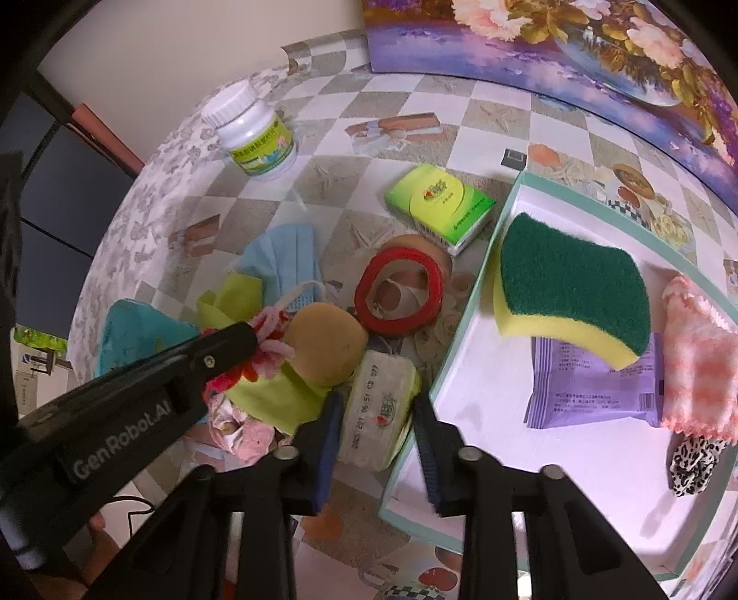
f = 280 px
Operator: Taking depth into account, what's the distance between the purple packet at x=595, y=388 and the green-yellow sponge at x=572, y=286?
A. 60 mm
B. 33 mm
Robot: A.
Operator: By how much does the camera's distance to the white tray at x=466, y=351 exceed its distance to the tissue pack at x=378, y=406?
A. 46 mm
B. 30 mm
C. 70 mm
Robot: A.
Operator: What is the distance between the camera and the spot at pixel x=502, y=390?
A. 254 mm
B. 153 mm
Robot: B.
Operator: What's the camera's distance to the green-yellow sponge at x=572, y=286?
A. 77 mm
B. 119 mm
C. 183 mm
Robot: B.
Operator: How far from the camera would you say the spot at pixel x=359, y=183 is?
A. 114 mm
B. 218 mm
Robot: B.
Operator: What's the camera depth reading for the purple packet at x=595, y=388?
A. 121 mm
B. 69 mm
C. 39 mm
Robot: A.
